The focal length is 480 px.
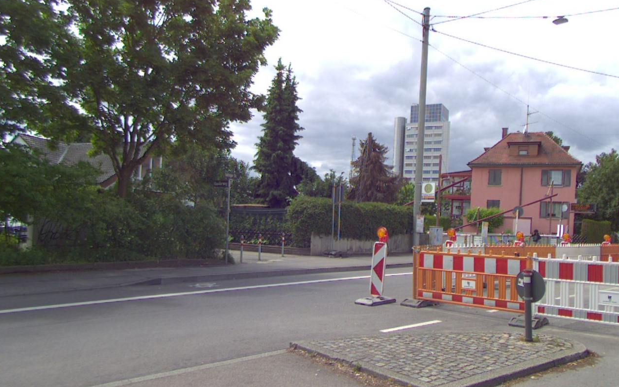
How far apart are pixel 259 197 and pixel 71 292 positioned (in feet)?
55.1

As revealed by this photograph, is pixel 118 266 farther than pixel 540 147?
No

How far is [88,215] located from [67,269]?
1.92 m

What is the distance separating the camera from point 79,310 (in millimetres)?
7728

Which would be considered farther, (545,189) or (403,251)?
(545,189)

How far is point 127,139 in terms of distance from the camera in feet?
49.7

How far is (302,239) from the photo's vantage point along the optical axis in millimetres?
21035

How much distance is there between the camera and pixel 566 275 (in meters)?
7.50

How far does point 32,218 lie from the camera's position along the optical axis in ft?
47.4

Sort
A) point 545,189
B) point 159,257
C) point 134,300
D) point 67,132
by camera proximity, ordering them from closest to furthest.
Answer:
1. point 134,300
2. point 159,257
3. point 67,132
4. point 545,189

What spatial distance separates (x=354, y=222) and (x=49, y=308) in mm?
15386

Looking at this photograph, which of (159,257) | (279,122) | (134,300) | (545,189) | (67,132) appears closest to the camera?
(134,300)

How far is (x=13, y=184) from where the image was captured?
35.1ft

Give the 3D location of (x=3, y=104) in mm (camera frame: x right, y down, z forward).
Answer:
(-6785, -1884, 10790)

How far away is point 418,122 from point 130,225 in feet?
51.3

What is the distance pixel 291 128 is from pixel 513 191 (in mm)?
28647

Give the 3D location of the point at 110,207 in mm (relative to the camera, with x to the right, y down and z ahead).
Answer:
(-5335, 369, 12885)

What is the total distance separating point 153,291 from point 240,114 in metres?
6.76

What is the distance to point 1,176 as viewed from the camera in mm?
10740

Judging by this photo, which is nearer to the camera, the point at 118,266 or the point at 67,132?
the point at 118,266

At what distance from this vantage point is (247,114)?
596 inches

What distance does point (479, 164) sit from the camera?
4787 centimetres

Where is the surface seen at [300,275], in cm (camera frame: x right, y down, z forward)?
(-26, 221, 1345)
